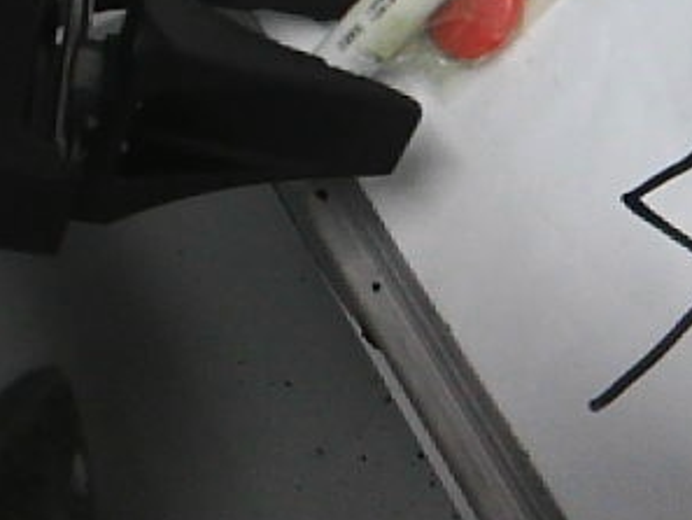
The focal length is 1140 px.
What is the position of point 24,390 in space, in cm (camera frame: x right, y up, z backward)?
(-2.9, -1.2, -11.0)

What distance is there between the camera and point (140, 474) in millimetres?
1220

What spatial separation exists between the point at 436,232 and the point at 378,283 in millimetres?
23

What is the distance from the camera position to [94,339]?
125.5 cm

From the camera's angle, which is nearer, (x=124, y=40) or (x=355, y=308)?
(x=124, y=40)

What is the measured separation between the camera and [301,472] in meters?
1.158

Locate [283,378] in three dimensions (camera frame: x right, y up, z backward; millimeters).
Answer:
(-62, -117, -1172)

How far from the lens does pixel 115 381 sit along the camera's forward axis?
4.086 feet

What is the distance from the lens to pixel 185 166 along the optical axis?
25.0cm

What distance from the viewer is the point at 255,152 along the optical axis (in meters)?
0.252

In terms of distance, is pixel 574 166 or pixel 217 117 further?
pixel 574 166

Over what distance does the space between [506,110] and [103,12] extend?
0.100 metres

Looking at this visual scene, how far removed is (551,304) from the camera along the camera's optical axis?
0.278 meters

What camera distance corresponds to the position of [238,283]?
1199mm

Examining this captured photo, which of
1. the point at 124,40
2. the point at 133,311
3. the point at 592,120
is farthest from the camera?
the point at 133,311

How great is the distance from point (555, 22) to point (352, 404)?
2.943 feet

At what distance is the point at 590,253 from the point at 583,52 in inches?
1.90

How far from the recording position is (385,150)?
261 mm

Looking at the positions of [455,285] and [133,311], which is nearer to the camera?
[455,285]

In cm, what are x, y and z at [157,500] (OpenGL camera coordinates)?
(-18.7, -23.8, -120.9)

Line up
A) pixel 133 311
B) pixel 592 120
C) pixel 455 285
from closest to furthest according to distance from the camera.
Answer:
1. pixel 592 120
2. pixel 455 285
3. pixel 133 311

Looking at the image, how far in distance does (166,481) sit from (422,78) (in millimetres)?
967
